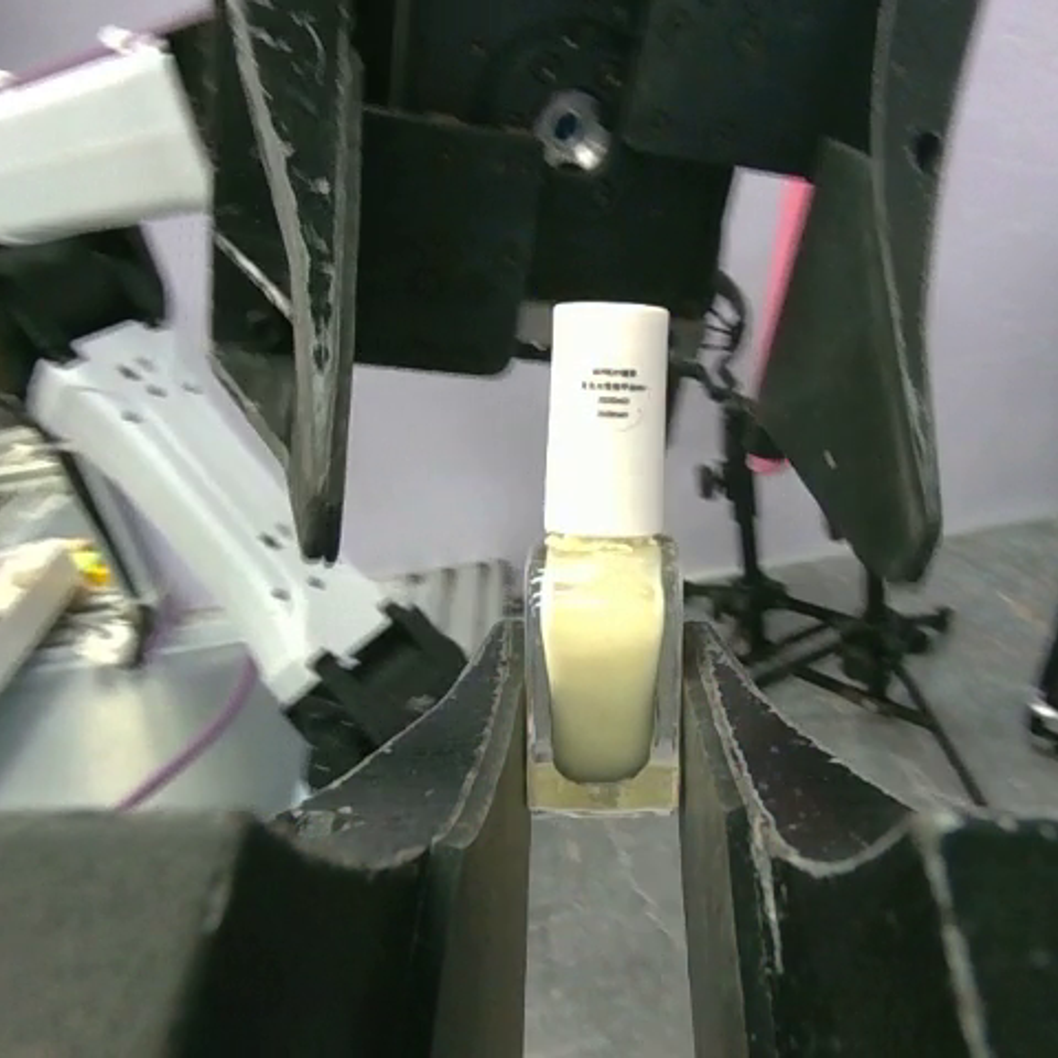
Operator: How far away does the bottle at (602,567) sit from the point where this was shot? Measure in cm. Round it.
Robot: 12
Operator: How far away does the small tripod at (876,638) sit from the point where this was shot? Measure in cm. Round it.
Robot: 55
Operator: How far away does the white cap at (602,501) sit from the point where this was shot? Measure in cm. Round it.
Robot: 12
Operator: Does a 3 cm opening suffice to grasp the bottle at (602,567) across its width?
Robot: yep
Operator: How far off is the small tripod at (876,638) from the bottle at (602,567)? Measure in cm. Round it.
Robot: 46
